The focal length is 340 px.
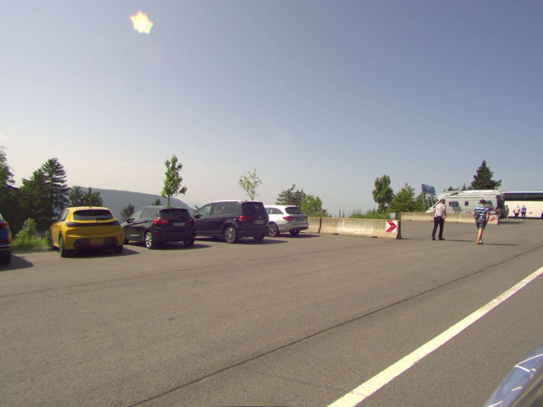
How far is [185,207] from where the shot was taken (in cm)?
1200

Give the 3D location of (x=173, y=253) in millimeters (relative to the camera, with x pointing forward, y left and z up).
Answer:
(10116, 2987, -1464)

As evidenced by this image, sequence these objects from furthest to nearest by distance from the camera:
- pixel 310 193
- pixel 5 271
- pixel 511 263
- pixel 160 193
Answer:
pixel 310 193 > pixel 160 193 > pixel 511 263 > pixel 5 271

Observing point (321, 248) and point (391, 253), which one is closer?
point (391, 253)

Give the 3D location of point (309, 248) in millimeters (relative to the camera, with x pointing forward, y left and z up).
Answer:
(11061, -1222, -1424)

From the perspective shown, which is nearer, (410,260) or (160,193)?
(410,260)

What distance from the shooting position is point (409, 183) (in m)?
49.8

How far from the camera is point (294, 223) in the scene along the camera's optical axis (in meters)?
15.4

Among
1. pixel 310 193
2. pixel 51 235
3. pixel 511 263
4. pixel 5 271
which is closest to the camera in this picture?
pixel 5 271

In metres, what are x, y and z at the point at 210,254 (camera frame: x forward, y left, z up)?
(9.83, 1.81, -1.44)

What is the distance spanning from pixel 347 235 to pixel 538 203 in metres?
40.9

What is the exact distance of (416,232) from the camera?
1798cm

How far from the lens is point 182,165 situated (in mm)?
18393

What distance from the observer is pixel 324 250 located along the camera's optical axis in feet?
34.9

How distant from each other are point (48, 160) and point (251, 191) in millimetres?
70613

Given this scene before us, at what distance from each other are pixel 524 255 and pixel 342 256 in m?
5.41

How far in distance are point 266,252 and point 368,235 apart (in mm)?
7383

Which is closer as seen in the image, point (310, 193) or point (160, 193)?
point (160, 193)

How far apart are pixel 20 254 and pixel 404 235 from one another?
15047 mm

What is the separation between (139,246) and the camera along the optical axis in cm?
1230

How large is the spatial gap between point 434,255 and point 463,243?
4.34 meters

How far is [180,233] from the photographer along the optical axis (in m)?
11.4

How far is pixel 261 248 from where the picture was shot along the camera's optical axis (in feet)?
36.9
